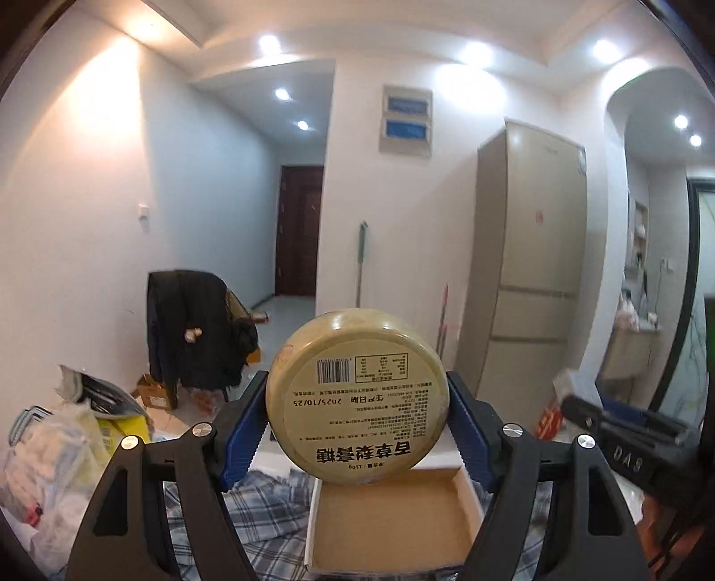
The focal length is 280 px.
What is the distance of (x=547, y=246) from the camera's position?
1061 mm

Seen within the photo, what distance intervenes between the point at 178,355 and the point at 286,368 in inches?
59.15

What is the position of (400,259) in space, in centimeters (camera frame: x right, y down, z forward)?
(25.5, -25.3, 161.4)

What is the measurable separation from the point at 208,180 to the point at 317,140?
1.94 metres

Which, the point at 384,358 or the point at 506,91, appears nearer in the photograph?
the point at 384,358

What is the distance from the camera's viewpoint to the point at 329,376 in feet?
0.27

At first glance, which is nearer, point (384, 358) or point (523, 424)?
point (384, 358)

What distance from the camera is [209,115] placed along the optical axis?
1.84 meters

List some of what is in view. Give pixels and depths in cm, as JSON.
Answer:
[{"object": "open cardboard box", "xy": [393, 532], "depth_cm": 28.9}, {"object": "round beige tin", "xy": [358, 397], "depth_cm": 8.3}]

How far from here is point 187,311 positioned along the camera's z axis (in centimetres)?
122.6

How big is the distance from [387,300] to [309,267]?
2.84 metres

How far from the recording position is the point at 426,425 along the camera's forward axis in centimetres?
8.6

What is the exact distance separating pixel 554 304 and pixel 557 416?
2.473ft

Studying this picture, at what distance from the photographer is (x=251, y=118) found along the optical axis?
2.53 metres

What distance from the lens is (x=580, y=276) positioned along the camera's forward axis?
42.32 inches

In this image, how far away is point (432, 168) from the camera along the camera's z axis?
1477 mm

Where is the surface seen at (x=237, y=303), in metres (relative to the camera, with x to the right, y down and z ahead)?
(-0.643, 0.010, 1.372)

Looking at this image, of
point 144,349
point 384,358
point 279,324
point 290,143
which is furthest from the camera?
point 290,143
